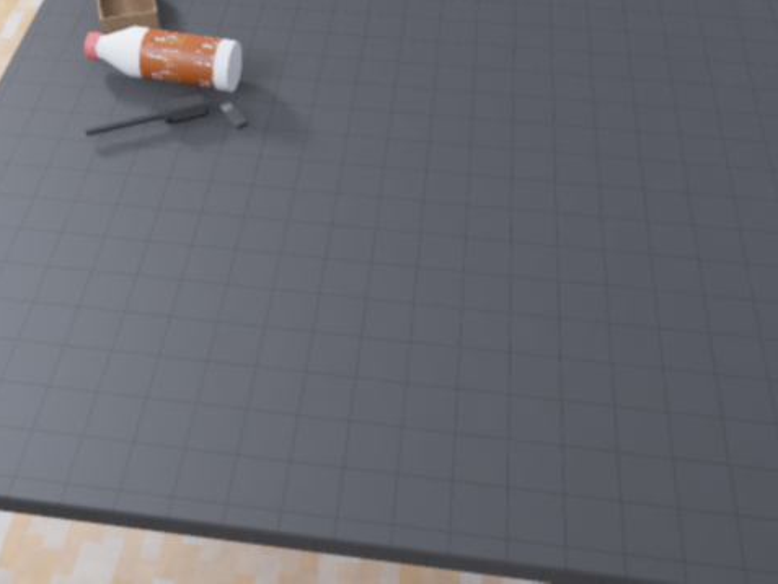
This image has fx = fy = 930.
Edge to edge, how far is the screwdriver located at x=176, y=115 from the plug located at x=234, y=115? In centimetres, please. 1.4 centimetres.
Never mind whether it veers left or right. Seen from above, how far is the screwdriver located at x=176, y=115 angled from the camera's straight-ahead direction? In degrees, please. 65 degrees.
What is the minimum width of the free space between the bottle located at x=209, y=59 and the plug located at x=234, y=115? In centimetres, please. 1.4 centimetres.
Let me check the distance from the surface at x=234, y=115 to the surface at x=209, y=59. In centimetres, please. 6.6 centimetres.
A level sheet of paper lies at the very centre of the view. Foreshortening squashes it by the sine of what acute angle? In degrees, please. 51 degrees.
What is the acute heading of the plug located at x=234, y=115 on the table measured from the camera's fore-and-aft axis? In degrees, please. 39 degrees.
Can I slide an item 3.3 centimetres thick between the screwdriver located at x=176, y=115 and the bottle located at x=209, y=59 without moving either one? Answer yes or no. No.
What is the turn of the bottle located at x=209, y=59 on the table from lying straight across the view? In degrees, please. 11 degrees.
